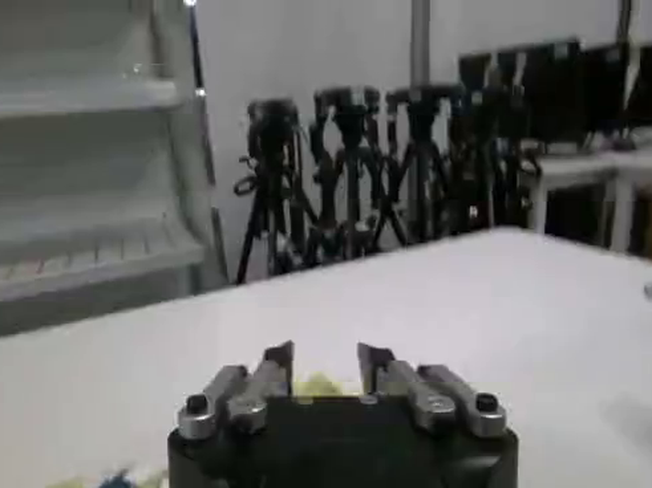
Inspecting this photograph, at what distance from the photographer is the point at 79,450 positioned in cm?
31.9

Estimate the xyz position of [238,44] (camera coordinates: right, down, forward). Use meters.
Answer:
(-0.305, -0.693, 1.509)

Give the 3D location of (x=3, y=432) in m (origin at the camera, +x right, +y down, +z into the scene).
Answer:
(-0.265, 0.155, 0.340)

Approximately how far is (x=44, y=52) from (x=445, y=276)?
1191 mm

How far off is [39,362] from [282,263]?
788 millimetres

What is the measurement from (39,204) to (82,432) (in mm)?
1057

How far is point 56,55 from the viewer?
1.144 m

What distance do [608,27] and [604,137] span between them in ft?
2.442

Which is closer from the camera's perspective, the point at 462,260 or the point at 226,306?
the point at 226,306

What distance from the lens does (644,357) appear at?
1.342 feet

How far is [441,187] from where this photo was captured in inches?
59.65

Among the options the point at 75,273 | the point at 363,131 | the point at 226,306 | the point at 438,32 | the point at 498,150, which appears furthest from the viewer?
the point at 438,32

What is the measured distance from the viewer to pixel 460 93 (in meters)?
1.335

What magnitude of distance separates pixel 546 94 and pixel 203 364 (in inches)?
67.39

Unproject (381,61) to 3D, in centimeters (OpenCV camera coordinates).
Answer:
(22.4, -74.0, 179.7)

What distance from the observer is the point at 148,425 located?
345 mm

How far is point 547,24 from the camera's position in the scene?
2159 mm

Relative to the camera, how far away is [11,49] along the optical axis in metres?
1.094

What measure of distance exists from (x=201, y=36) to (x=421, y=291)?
1.270 m

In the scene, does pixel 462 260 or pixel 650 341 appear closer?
pixel 650 341

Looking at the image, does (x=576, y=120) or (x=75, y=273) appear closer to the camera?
(x=75, y=273)

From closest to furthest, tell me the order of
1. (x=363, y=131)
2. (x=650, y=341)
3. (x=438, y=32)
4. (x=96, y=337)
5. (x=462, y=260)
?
(x=650, y=341), (x=96, y=337), (x=462, y=260), (x=363, y=131), (x=438, y=32)

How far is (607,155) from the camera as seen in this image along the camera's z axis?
1.782 meters
